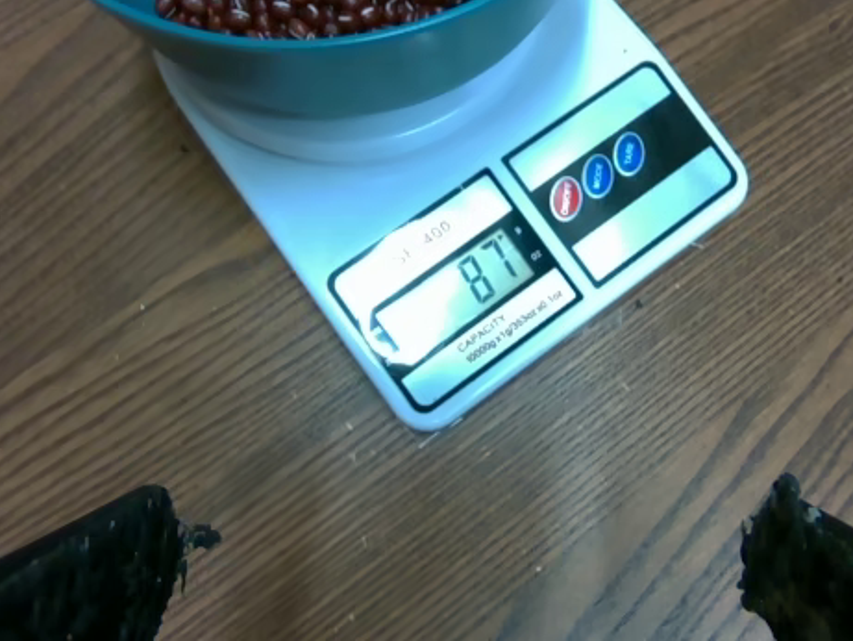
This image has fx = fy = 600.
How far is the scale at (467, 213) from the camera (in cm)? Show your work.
Real span ≈ 15.0 cm
Edges: (285, 255), (622, 10)
Apparent span = sqrt((622 - 285)^2 + (255 - 10)^2) = 417 px
Depth = focal length * real span / apparent span = 600 * 15.0 / 417 = 21.6 cm
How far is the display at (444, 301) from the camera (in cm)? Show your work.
Real span ≈ 5.5 cm
Edges: (385, 343), (518, 249)
Apparent span = sqrt((518 - 385)^2 + (343 - 249)^2) = 163 px
Depth = focal length * real span / apparent span = 600 * 5.5 / 163 = 20.2 cm
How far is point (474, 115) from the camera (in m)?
0.206
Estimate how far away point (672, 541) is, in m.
0.203
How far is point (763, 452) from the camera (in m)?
0.210
